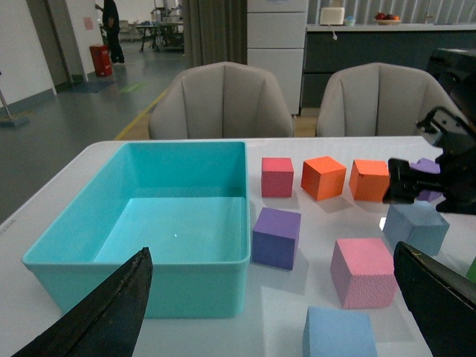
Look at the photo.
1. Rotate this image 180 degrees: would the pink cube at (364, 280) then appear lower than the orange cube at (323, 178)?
No
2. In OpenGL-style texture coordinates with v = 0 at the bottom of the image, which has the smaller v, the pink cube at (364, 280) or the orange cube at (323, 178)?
The pink cube
